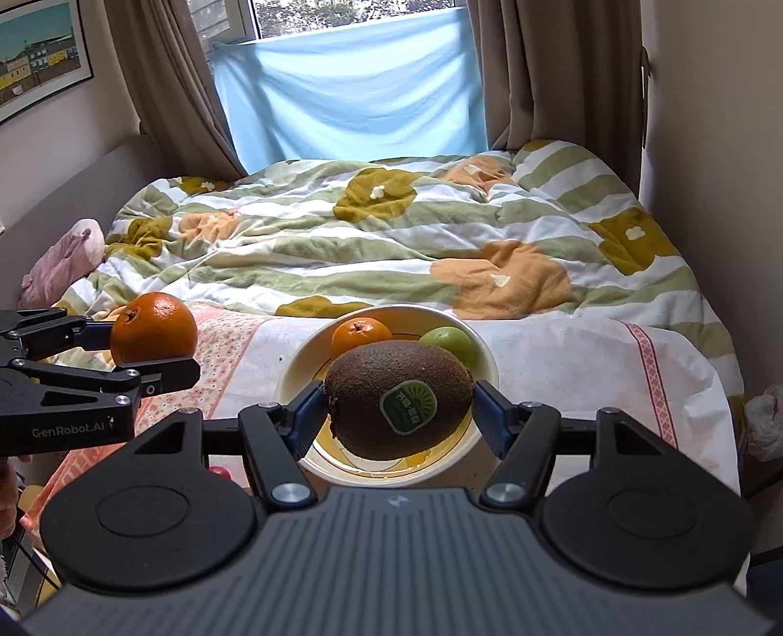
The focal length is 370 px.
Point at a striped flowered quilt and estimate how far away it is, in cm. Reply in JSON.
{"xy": [391, 235], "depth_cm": 87.9}
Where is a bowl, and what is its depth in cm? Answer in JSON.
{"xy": [482, 352], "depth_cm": 31.8}
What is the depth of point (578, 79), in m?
0.929
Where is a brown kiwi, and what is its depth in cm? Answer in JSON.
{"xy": [399, 399], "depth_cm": 11.8}
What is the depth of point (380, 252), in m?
0.841
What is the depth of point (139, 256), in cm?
96.4
